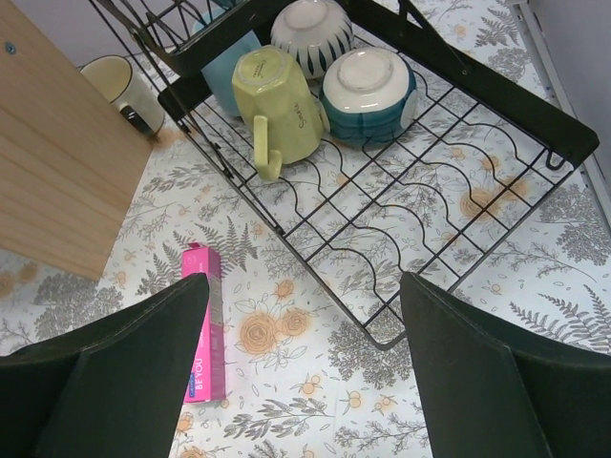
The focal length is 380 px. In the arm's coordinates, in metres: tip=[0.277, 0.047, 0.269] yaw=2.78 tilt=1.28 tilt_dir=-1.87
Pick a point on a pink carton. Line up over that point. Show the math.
Pink carton: pixel (206, 381)
Where the gripper would land: (355, 349)
Offset right in the image: about -0.141 m
Offset up in the image: about -0.031 m
Image right, in the arm's axes = (cos(yaw), sin(yaw)) = (cos(2.78), sin(2.78)) = (-0.935, 0.354)
Image up, in the arm's axes = (-sin(yaw), cos(yaw)) = (-0.354, -0.935)
Move = offset right * image right + offset up * image up = -0.141 * (-0.935, 0.354) + (-0.031) * (-0.354, -0.935) = (0.143, -0.021) m
New position = tip + move = (0.277, 0.047) + (0.143, -0.021) = (0.420, 0.026) m
Length of the move = sqrt(0.143^2 + (-0.021)^2) = 0.145 m
Lined up to begin with (within 0.02 m)? 0.145 >= 0.02, so no
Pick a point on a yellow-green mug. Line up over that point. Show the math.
Yellow-green mug: pixel (279, 109)
Where the gripper would land: (355, 349)
Offset right in the image: about -0.054 m
Offset up in the image: about 0.215 m
Image right, in the arm's axes = (cos(yaw), sin(yaw)) = (cos(2.78), sin(2.78)) = (-0.935, 0.354)
Image up, in the arm's axes = (-sin(yaw), cos(yaw)) = (-0.354, -0.935)
Move = offset right * image right + offset up * image up = -0.054 * (-0.935, 0.354) + 0.215 * (-0.354, -0.935) = (-0.026, -0.220) m
New position = tip + move = (0.277, 0.047) + (-0.026, -0.220) = (0.251, -0.173) m
Length of the move = sqrt((-0.026)^2 + (-0.220)^2) = 0.222 m
Lined up to begin with (within 0.02 m)? 0.222 >= 0.02, so no
